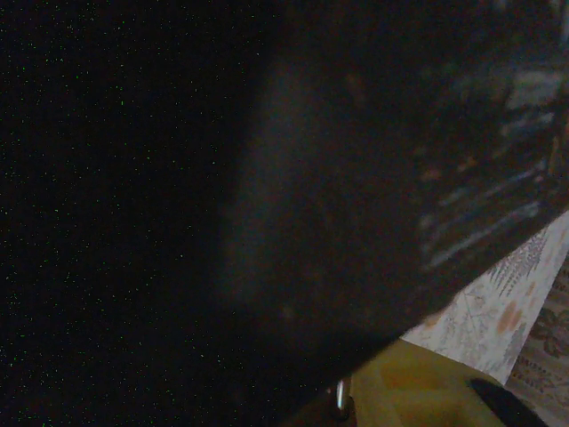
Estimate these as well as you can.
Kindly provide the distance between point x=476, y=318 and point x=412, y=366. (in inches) 11.1 in
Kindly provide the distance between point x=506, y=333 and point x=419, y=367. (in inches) 15.6 in
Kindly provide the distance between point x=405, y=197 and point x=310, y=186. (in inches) 0.5 in
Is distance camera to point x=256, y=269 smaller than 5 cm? yes
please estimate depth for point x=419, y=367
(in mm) 70 mm
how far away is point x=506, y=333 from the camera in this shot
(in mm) 385 mm
